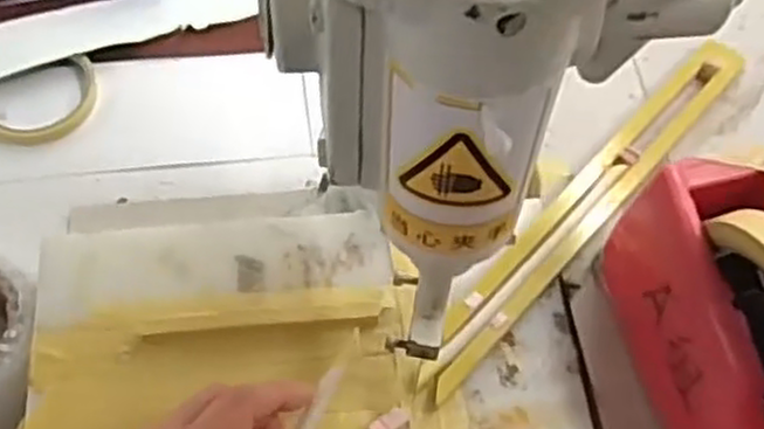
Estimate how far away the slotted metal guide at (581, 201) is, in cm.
51.0
